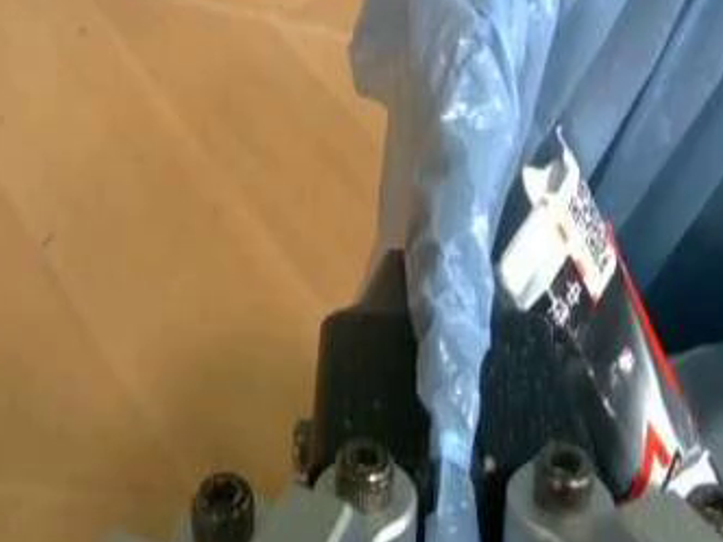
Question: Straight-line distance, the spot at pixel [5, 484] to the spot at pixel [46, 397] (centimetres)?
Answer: 4.9 centimetres

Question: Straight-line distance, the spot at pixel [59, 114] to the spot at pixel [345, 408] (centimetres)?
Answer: 54.1 centimetres

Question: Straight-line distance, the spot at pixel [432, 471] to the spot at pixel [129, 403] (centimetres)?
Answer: 41.3 centimetres

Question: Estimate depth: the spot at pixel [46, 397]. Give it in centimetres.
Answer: 46.5 centimetres

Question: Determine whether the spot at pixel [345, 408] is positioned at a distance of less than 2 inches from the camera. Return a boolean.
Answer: false

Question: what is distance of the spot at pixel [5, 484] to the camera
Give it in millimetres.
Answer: 435 millimetres

